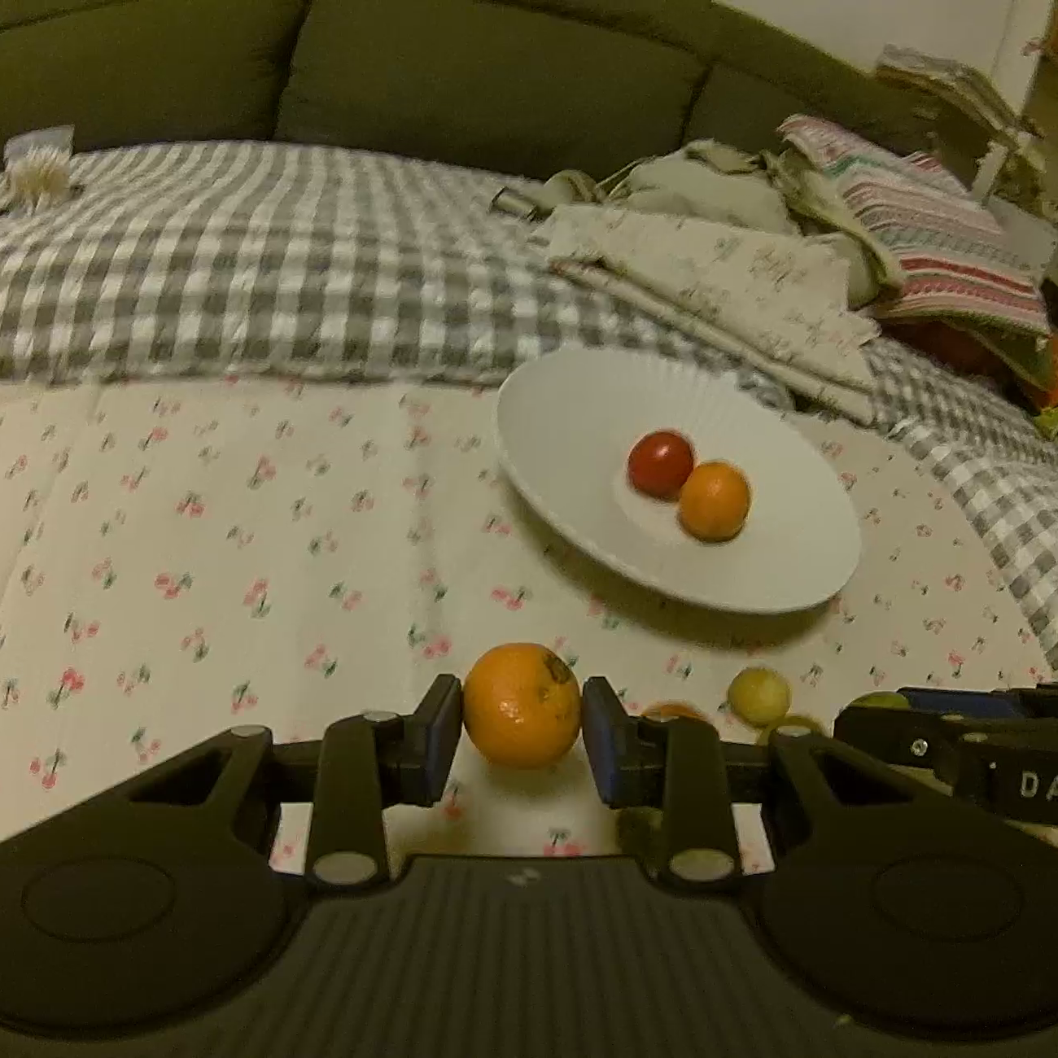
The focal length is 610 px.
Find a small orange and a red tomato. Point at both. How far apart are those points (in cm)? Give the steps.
Small orange: pixel (713, 501), depth ≈ 30.3 cm
Red tomato: pixel (660, 461), depth ≈ 31.9 cm
Offset in the image plane ≈ 3.3 cm
Depth offset = 31.9 - 30.3 = 1.6 cm
Distance = √(offset in the image plane² + depth offset²) = √(3.3² + 1.6²) = 3.7 cm
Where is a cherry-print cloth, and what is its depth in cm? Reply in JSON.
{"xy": [164, 570], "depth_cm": 23.4}
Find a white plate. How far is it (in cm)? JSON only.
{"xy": [572, 481], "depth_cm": 31.2}
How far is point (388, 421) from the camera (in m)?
0.33
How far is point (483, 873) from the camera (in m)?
0.06
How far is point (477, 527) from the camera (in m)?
0.29
